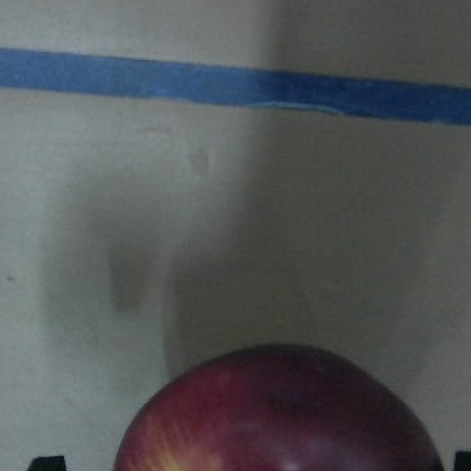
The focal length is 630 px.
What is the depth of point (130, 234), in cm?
17.7
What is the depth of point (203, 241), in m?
0.18
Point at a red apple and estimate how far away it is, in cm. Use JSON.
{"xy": [274, 456], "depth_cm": 12.9}
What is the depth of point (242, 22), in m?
0.16
